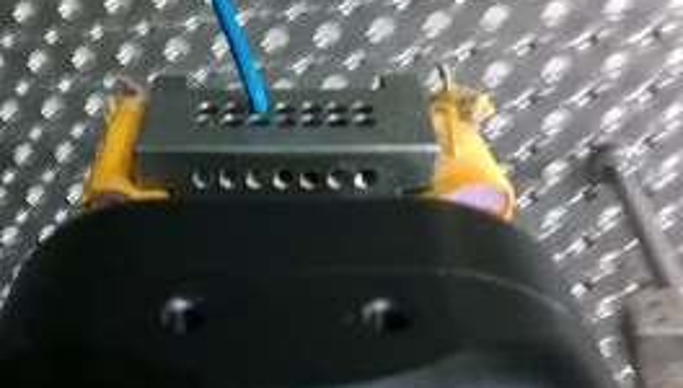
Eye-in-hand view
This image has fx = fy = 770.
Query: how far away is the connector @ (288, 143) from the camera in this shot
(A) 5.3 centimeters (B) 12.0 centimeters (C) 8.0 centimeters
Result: B
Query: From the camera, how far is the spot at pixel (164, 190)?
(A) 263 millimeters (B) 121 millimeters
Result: B
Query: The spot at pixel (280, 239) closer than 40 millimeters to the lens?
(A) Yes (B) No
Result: B
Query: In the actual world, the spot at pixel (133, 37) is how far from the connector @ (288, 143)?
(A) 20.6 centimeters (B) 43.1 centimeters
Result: A
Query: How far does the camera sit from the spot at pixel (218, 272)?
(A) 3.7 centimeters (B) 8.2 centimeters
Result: B
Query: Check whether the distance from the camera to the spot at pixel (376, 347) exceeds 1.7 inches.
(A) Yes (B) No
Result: A
